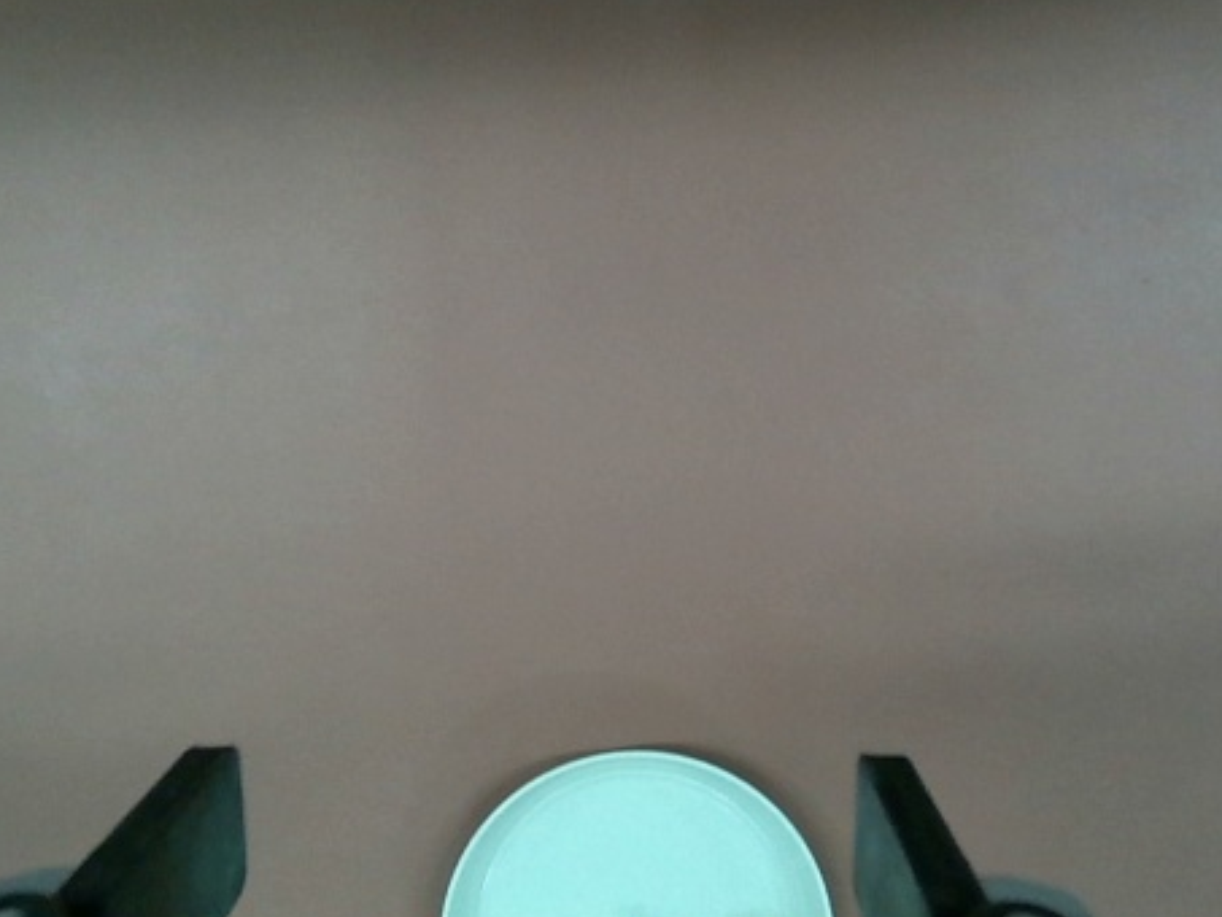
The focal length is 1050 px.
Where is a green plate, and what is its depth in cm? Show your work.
Position in the image: (648, 840)
Edges: (449, 895), (826, 895)
Apparent size = 826 - 449 = 377 px
Actual size ≈ 19.5 cm
Depth = focal length × actual size / apparent size = 1050 × 19.5 / 377 = 54.3 cm
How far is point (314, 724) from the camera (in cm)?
54.6
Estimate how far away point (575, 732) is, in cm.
54.6
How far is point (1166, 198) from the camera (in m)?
0.55
